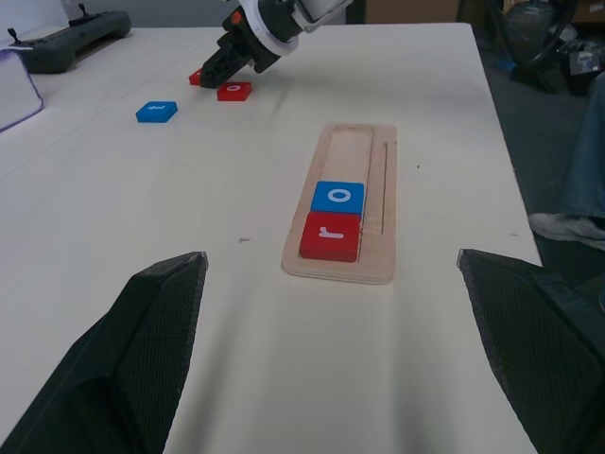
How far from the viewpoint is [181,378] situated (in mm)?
84

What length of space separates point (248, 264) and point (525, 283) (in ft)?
0.596

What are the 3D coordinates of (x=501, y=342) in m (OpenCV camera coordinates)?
(0.044, 0.026, 0.082)

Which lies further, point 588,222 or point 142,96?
point 588,222

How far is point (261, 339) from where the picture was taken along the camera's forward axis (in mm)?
195

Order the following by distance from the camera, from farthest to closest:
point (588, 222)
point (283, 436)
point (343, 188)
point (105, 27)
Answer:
point (588, 222)
point (105, 27)
point (343, 188)
point (283, 436)

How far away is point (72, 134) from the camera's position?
0.408 m

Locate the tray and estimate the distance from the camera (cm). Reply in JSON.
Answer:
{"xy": [343, 200], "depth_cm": 26.1}

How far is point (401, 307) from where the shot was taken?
0.670 feet

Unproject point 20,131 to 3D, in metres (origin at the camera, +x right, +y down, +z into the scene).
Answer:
(-0.327, -0.111, 0.428)

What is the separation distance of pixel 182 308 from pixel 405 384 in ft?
0.413

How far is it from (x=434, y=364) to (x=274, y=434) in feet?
0.264

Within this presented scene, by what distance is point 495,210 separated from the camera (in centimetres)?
25.8

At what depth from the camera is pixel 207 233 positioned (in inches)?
10.40

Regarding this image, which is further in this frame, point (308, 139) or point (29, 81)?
point (29, 81)

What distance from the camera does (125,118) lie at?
1.402ft

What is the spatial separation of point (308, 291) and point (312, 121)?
220 mm

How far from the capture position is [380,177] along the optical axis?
11.54 inches
